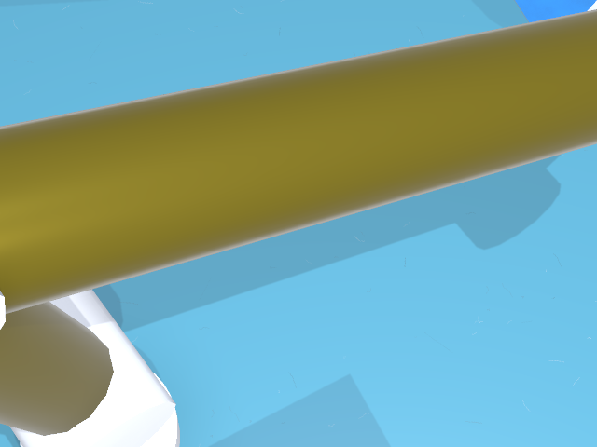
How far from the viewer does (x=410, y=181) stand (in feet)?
1.048

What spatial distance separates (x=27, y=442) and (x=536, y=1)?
122.1cm

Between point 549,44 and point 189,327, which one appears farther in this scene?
point 189,327

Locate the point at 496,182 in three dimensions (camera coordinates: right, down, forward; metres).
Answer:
(0.126, -0.026, 0.650)

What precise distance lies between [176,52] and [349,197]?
15.46 inches

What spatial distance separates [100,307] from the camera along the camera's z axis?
0.457 meters

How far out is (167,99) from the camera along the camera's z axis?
11.27 inches

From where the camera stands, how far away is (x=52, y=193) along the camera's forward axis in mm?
255

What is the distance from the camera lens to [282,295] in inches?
24.10

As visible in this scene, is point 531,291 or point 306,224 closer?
point 306,224

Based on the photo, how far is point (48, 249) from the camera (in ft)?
0.841

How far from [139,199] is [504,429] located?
0.381 m

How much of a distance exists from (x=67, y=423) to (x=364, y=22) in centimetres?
38.1

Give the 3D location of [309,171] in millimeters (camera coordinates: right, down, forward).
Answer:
(3, -15, 293)

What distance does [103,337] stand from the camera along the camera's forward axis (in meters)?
0.442

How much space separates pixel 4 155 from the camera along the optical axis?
25.5 centimetres

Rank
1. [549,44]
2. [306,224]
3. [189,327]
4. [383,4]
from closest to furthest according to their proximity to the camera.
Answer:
[306,224] → [549,44] → [189,327] → [383,4]

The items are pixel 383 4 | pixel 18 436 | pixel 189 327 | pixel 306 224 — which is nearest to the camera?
pixel 306 224

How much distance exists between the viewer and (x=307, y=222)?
30.8 cm

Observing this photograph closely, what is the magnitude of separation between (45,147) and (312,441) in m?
0.357

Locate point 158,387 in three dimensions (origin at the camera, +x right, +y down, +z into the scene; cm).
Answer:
(-6.1, 7.1, 44.4)

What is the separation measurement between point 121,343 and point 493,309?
0.258 m

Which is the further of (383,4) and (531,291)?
(383,4)
